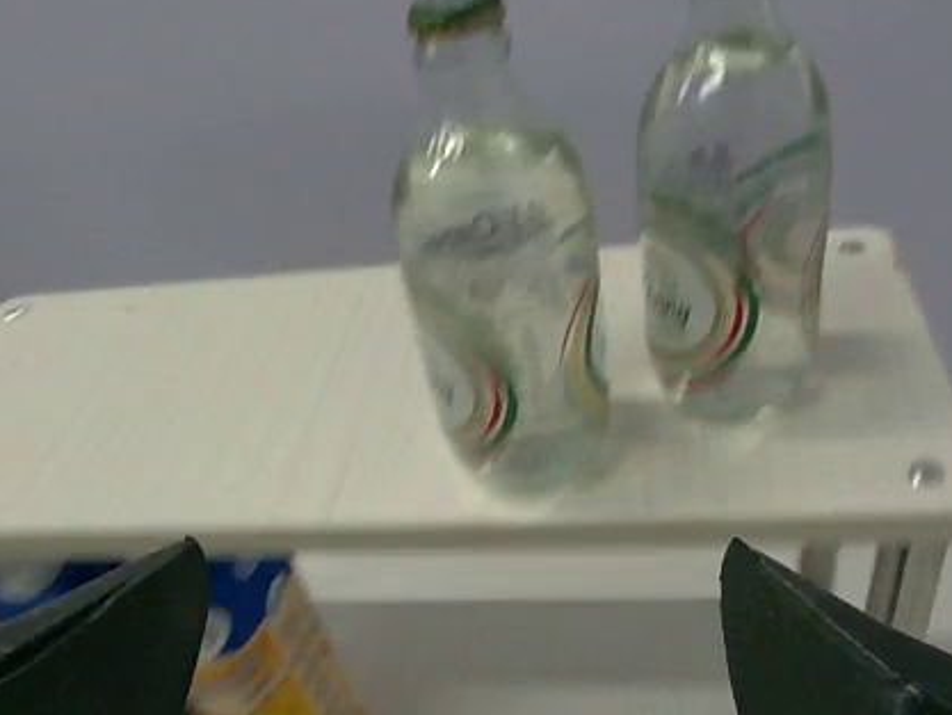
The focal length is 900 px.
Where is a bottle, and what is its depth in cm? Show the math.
Location: (733, 119)
Opposite edges: (638, 170), (829, 170)
Apparent size = 829 - 638 = 191 px
Physical size ~ 6.3 cm
Depth = focal length * physical size / apparent size = 900 * 6.3 / 191 = 29.7 cm
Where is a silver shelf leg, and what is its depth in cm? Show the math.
Location: (907, 565)
Opposite edges: (873, 577), (935, 591)
Apparent size = sqrt((935 - 873)**2 + (591 - 577)**2) = 64 px
Physical size ~ 2.4 cm
Depth = focal length * physical size / apparent size = 900 * 2.4 / 64 = 33.8 cm
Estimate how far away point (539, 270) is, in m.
0.277
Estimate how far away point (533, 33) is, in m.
0.524
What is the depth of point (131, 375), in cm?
45.2
